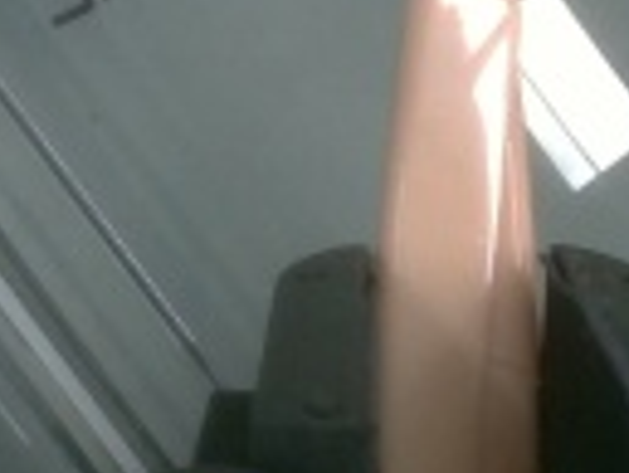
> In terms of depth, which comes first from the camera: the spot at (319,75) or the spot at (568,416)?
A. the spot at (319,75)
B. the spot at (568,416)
B
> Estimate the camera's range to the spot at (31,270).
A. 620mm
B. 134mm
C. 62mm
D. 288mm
B
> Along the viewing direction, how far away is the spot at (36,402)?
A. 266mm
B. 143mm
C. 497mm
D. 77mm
B
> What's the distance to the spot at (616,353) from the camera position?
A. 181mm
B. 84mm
B
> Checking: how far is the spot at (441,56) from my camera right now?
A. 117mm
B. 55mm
A
